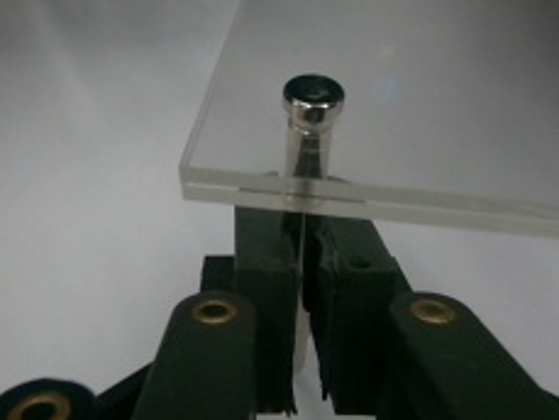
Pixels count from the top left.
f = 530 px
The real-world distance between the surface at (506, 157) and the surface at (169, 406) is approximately 130 mm.
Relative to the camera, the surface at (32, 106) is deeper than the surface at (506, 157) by 33 mm.
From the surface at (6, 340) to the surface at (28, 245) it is 30 mm.
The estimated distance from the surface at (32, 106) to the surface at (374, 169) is 125 mm.
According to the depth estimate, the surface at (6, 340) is 137 mm from the camera.
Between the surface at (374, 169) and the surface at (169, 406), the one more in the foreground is the surface at (169, 406).
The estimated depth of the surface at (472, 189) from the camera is 147 mm.
